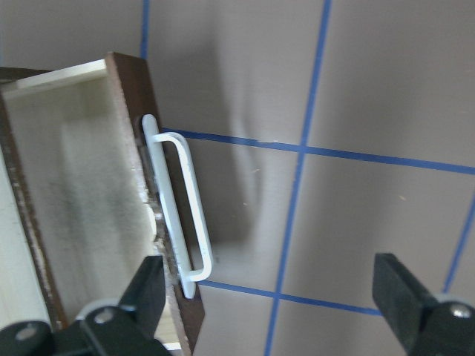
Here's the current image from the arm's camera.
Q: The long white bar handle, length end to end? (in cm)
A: 15.9cm
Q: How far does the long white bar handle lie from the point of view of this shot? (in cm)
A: 36.5cm
